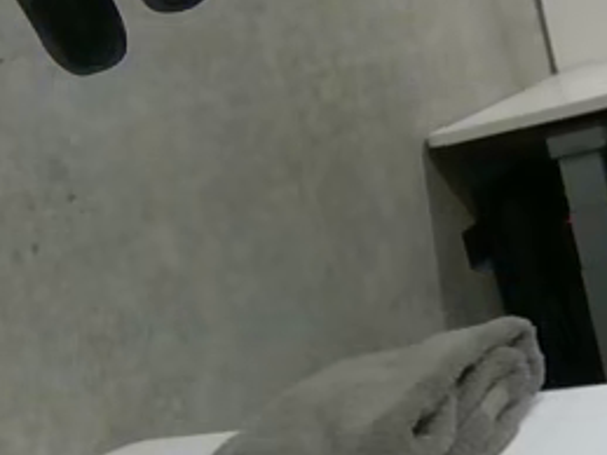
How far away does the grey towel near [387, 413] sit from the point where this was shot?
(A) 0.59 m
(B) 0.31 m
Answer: (A)
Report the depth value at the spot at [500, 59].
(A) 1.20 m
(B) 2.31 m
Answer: (B)
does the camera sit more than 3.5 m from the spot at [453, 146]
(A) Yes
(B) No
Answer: (B)
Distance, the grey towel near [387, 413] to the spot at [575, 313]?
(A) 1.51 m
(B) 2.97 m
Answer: (A)
